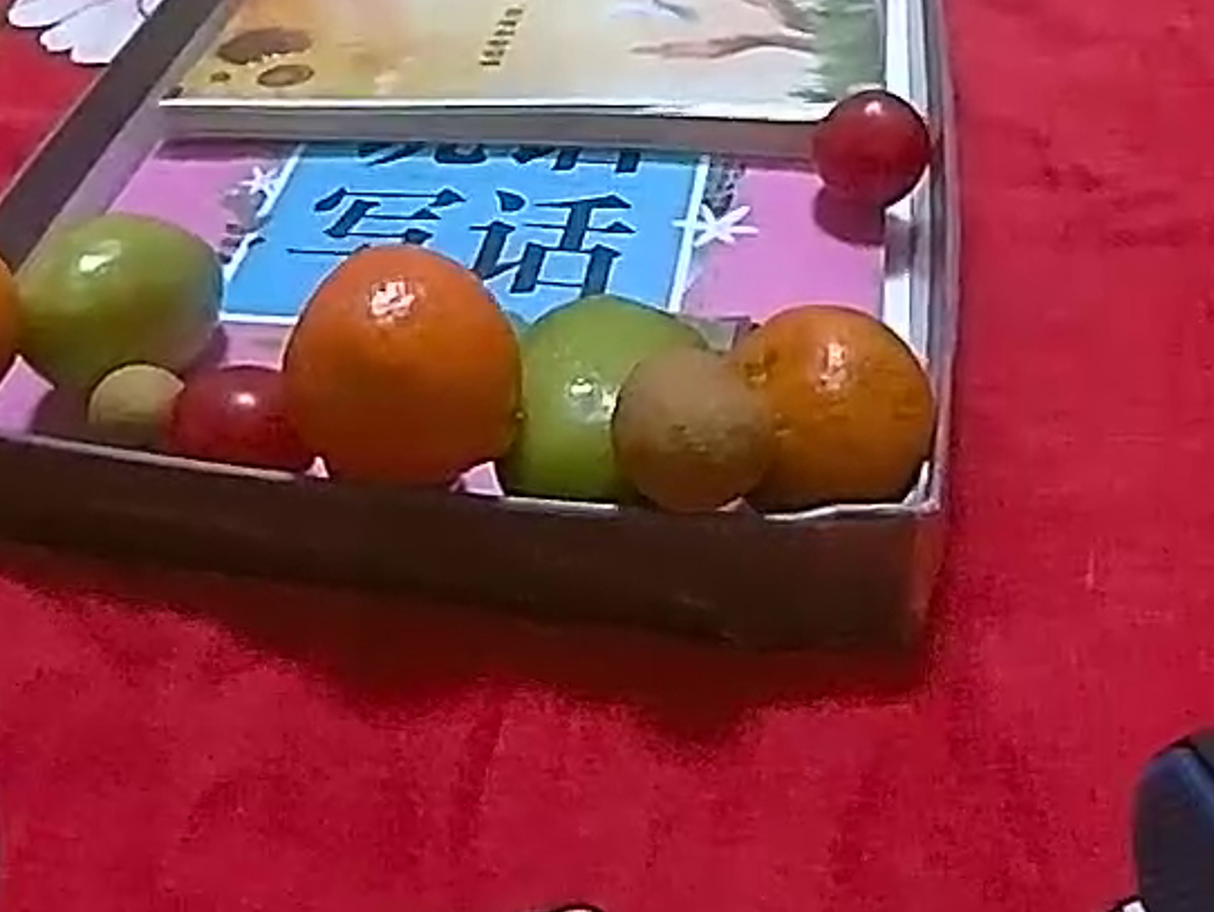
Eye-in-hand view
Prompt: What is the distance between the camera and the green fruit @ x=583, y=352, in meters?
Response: 0.256 meters

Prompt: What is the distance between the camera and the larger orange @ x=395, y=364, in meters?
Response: 0.226 meters

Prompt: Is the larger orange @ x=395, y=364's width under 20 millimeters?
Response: no

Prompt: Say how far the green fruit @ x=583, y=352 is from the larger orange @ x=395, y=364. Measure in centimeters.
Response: 4.3 centimeters

